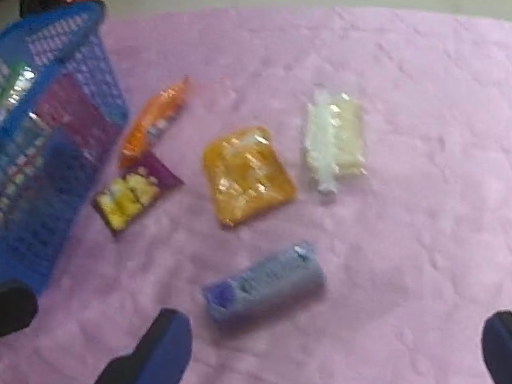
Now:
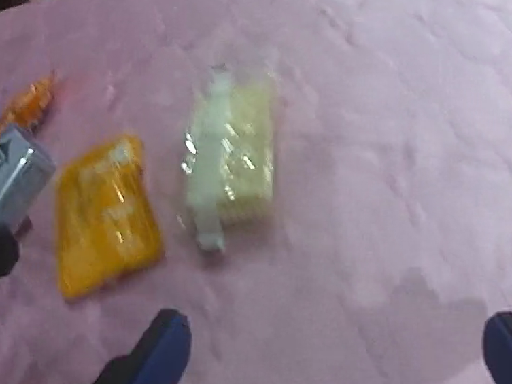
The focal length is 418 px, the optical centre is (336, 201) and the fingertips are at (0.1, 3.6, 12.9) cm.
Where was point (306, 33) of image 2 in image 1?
[371, 63]
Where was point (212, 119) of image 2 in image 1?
[320, 119]
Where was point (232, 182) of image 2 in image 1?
[337, 157]
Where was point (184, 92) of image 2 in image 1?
[293, 99]
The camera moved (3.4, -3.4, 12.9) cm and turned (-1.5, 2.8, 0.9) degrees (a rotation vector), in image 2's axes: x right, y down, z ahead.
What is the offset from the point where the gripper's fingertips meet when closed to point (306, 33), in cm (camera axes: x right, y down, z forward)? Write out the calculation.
Match in image 1: (371, 63)
Lens distortion: too large to triangulate
Depth by eye ≈ 26.5 cm
Right of the camera ≈ -2.0 cm
Down from the camera ≈ -11.3 cm
From the fingertips = (right, down, depth) - fingertips = (-2.0, -11.3, 26.5) - (0.1, 3.6, 12.9) = (-2.1, -14.9, 13.6) cm
Is that point where the fingertips would close? no
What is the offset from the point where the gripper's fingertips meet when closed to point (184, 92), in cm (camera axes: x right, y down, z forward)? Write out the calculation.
Match in image 1: (293, 99)
Lens distortion: too large to triangulate
Depth by eye ≈ 24.1 cm
Right of the camera ≈ -9.4 cm
Down from the camera ≈ -6.8 cm
From the fingertips = (right, down, depth) - fingertips = (-9.4, -6.8, 24.1) - (0.1, 3.6, 12.9) = (-9.5, -10.4, 11.2) cm
Is that point where the fingertips would close? no
